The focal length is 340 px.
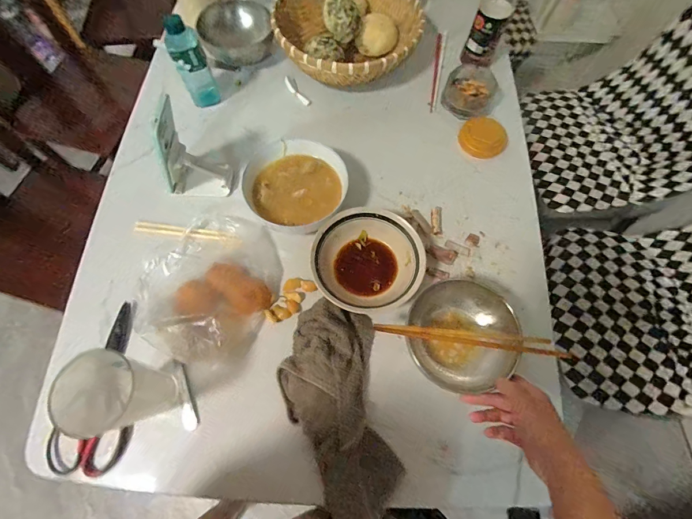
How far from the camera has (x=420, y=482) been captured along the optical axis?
462 mm

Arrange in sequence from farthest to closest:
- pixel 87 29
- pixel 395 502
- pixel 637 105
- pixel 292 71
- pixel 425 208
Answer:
pixel 87 29 > pixel 637 105 > pixel 292 71 > pixel 425 208 > pixel 395 502

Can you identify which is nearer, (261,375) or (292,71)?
(261,375)

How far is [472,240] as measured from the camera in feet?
1.94

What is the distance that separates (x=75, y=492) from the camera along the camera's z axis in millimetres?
1192

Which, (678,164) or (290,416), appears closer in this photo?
(290,416)

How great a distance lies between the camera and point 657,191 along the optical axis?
92.9cm

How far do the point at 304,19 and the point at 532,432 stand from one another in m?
0.88

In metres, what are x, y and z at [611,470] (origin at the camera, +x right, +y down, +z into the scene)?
(0.842, 0.670, 1.071)

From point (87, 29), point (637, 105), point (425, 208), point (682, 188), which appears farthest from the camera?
point (87, 29)

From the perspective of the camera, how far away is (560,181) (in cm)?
98.7

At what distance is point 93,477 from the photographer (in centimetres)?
44.8

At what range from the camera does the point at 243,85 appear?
28.91 inches

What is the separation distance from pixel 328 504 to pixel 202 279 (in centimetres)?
35.9

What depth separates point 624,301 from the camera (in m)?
0.84

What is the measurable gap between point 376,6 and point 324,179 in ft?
1.62

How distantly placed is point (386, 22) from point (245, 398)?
76.3 cm

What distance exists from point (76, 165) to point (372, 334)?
132.2 centimetres

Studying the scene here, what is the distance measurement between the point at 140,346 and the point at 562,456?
1.882ft

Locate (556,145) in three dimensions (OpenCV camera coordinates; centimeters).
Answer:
(63.7, -34.4, 102.1)

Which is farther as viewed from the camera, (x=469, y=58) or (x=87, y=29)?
(x=87, y=29)

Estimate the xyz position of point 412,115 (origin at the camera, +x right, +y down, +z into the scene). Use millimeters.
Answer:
(138, -298, 699)

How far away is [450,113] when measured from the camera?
0.69 metres
